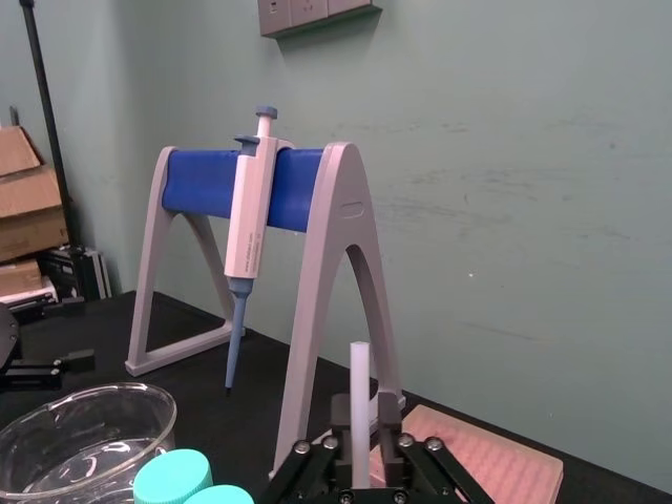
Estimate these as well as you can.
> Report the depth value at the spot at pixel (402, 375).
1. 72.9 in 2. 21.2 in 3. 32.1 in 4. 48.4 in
3. 32.1 in
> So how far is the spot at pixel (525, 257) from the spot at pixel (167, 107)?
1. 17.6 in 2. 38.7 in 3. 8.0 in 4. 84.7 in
2. 38.7 in
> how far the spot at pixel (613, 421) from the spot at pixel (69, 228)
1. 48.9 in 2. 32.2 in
1. 48.9 in
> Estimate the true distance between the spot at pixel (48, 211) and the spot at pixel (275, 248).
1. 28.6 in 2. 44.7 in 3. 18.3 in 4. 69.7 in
2. 44.7 in
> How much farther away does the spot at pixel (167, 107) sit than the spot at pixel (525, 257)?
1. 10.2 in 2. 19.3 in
2. 19.3 in
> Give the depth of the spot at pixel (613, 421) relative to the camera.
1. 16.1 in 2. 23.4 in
2. 23.4 in
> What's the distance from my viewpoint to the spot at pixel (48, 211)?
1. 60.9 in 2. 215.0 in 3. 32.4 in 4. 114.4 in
1. 60.9 in
